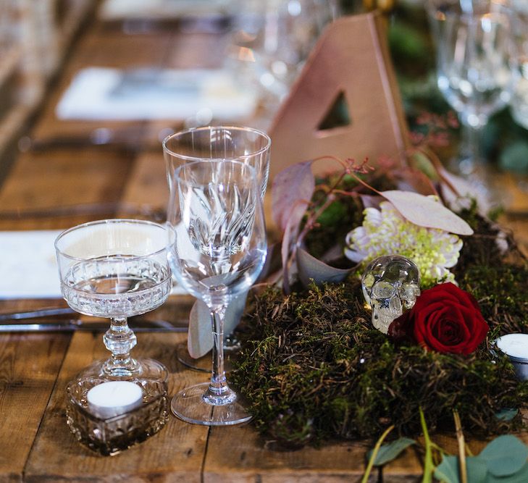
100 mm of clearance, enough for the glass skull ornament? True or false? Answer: True
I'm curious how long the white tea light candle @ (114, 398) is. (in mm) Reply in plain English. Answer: Taking its longest dimension, the white tea light candle @ (114, 398) measures about 37 mm.
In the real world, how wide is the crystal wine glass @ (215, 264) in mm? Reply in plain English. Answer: The true width of the crystal wine glass @ (215, 264) is 65 mm.
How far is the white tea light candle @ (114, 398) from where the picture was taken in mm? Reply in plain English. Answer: Relative to the camera, the white tea light candle @ (114, 398) sits at a depth of 806 mm.
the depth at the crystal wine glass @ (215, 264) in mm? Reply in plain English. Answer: The distance from the camera to the crystal wine glass @ (215, 264) is 821 mm.
